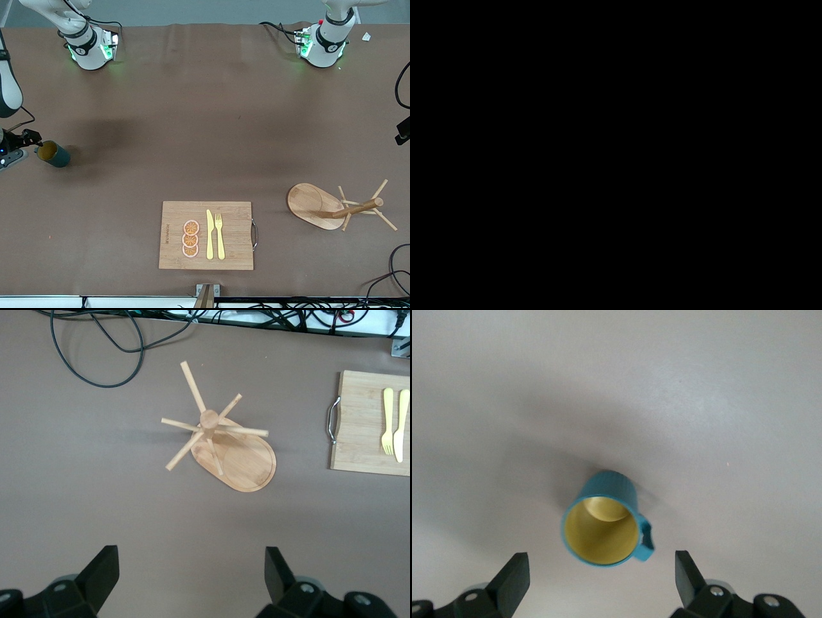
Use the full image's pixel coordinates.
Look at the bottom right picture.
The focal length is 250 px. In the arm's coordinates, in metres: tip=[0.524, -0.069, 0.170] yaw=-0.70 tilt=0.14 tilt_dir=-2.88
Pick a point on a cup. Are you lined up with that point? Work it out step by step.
Cup: at (603, 529)
Where the gripper would land: (619, 481)
Gap right in the picture ≈ -0.019 m
Gap up in the picture ≈ -0.055 m
Picture right, in the arm's axes = (cos(yaw), sin(yaw)) = (cos(-0.70), sin(-0.70)) = (0.765, -0.644)
Picture up, in the arm's axes = (-sin(yaw), cos(yaw)) = (0.644, 0.765)
Move = gap right × picture right + gap up × picture up = -0.019 × (0.765, -0.644) + (-0.055) × (0.644, 0.765) = (-0.050, -0.030) m
New position = tip + move = (0.524, -0.069) + (-0.050, -0.030) = (0.474, -0.099) m
Distance to move = √((-0.050)² + (-0.030)²) = 0.058 m
Lined up (within 0.02 m)? 0.058 ≥ 0.02, so no
